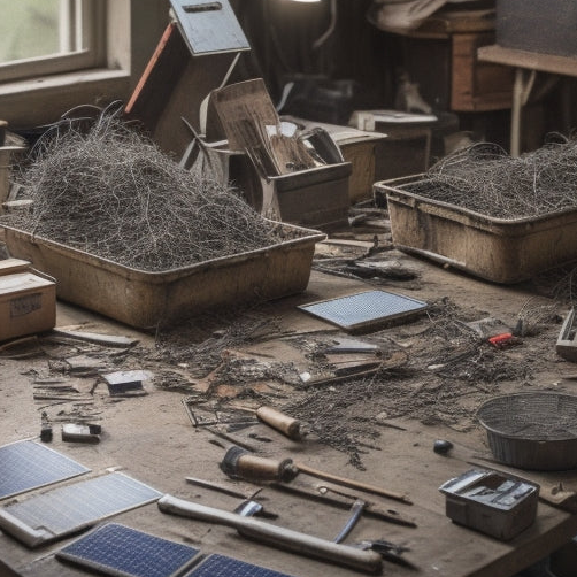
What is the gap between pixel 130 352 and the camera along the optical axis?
13.0 ft

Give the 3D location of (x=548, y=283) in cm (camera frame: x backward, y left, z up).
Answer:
(-454, -81, 2)

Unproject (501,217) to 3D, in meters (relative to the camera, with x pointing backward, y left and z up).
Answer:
(-4.45, -0.65, 0.22)

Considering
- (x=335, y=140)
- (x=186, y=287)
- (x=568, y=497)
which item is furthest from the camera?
(x=335, y=140)

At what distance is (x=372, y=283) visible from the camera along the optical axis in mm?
4595

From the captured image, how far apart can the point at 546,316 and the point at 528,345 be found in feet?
0.77

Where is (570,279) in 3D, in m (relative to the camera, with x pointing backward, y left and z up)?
(-4.45, -0.86, 0.03)

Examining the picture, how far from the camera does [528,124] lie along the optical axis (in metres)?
6.77

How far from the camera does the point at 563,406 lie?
11.4 ft

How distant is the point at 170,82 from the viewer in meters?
5.33

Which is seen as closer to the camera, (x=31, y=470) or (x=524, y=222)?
(x=31, y=470)

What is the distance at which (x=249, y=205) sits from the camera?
4.88 m

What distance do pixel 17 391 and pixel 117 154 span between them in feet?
3.39

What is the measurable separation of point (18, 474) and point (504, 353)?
4.63 ft

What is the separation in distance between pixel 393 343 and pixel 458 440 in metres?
0.67

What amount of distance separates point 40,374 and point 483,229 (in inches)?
57.4

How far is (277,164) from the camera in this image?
5.00 metres

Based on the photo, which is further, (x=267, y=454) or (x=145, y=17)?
(x=145, y=17)

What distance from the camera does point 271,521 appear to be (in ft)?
9.95

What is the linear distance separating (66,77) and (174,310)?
7.21ft

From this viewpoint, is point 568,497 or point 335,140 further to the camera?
point 335,140

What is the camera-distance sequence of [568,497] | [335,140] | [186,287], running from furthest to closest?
[335,140]
[186,287]
[568,497]

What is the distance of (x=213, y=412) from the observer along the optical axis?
359 cm
